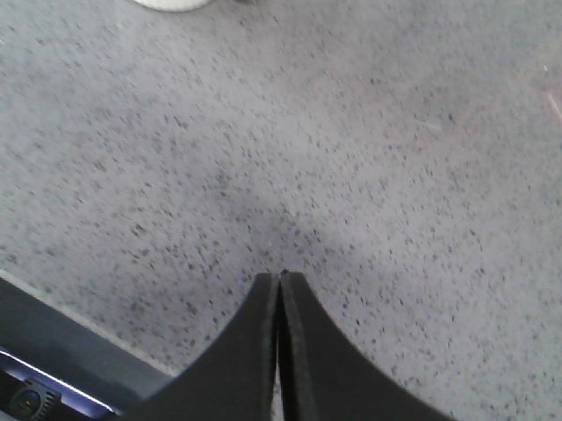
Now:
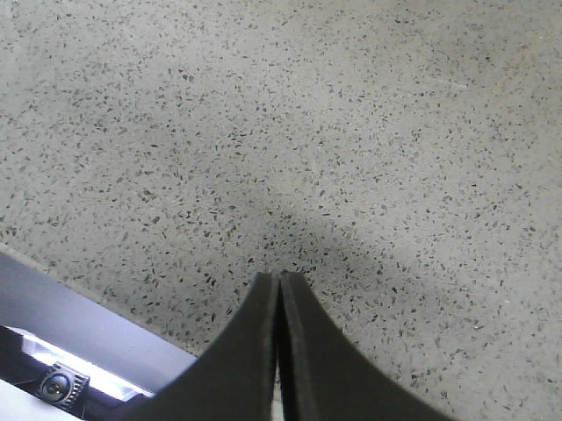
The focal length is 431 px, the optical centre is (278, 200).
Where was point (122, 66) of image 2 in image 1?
[123, 112]
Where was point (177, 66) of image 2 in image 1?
[173, 114]
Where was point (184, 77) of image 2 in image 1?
[179, 124]
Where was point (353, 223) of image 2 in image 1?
[325, 261]
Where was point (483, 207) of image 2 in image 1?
[442, 251]
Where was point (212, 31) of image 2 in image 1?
[206, 84]
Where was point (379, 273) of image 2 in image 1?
[347, 308]
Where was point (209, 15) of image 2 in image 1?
[204, 69]
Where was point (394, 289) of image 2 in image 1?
[360, 324]
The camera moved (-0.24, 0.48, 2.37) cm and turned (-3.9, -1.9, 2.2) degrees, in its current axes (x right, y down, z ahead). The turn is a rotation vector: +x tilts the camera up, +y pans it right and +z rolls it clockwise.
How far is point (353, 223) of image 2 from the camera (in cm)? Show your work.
Match in image 1: (325, 261)
Lens distortion: small
With the camera's turn undone = (325, 261) rotated by (3.9, 1.9, -2.2) degrees = (341, 229)
Parallax in x = 341 − 353 = -12 px
Pixels from centre = 341 − 278 = 63 px
Depth = (focal length × move right − pixels from centre × move ahead) / parallax = (431 × (-0.24) − 63 × 2.37) / (-12) = (-103.44 − 149.31) / (-12) = -252.75 / (-12) = 21.1 cm
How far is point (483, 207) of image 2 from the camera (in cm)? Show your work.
Match in image 1: (442, 251)
Lens distortion: small
With the camera's turn undone = (442, 251) rotated by (3.9, 1.9, -2.2) degrees = (459, 215)
Parallax in x = 459 − 483 = -24 px
Pixels from centre = 459 − 278 = 181 px
Depth = (focal length × move right − pixels from centre × move ahead) / parallax = (431 × (-0.24) − 181 × 2.37) / (-24) = (-103.44 − 428.97) / (-24) = -532.41 / (-24) = 22.2 cm
